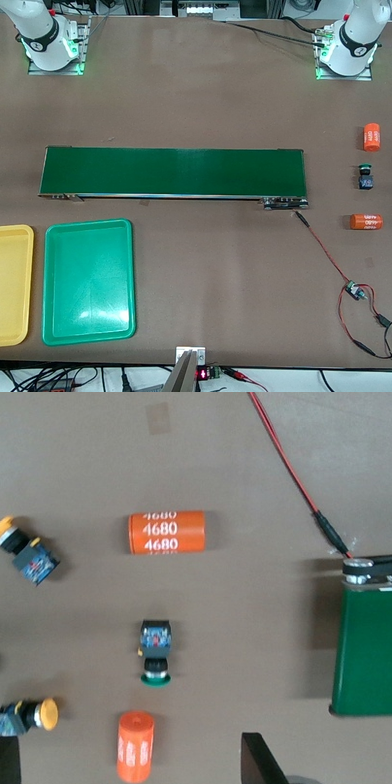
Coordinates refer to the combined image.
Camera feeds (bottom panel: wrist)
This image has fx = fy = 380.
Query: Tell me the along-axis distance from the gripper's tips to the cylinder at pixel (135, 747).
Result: 30.1 centimeters
